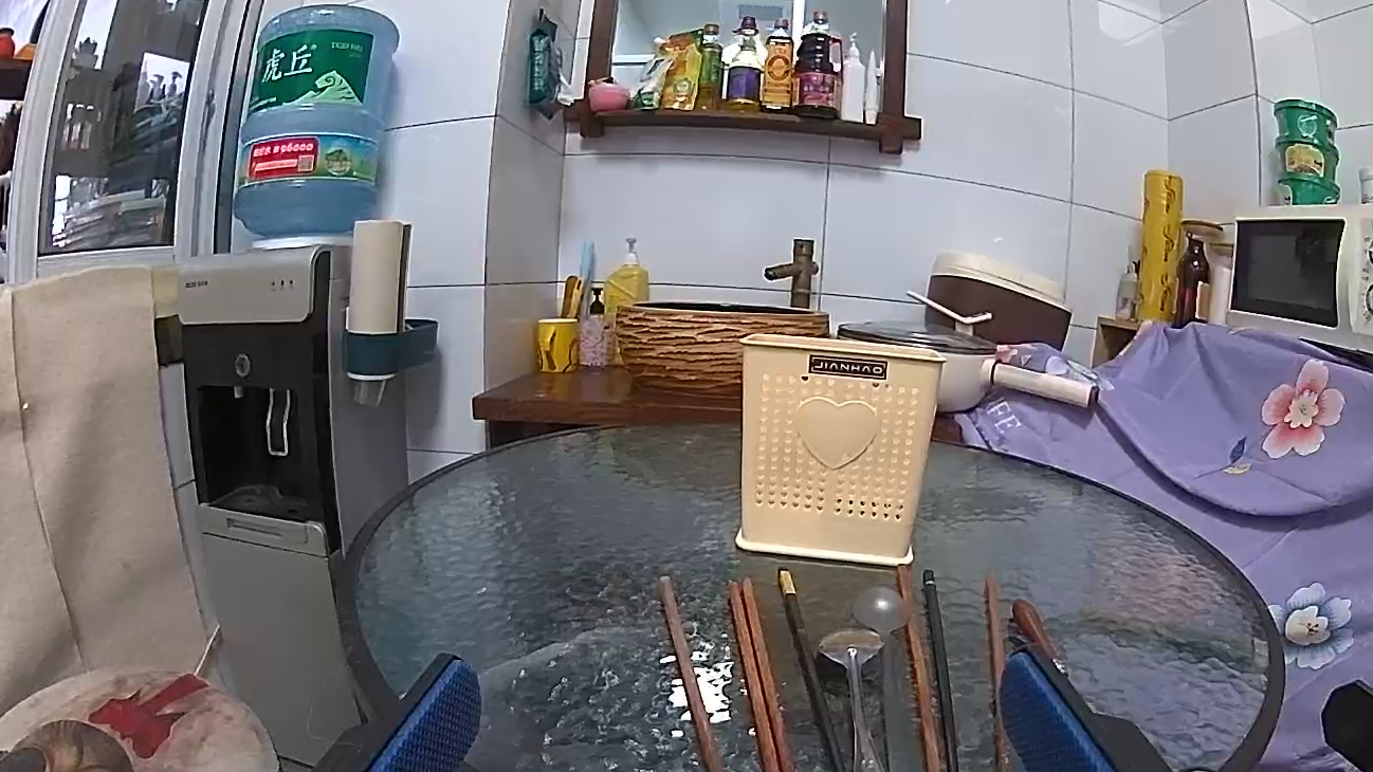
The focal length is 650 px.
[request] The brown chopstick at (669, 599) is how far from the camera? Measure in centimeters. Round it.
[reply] 40
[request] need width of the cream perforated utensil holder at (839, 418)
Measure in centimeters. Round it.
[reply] 13
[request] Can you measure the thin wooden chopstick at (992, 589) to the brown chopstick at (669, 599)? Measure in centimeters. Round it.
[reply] 23
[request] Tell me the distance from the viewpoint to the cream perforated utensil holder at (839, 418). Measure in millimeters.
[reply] 445
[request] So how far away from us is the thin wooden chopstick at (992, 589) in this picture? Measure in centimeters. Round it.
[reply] 43
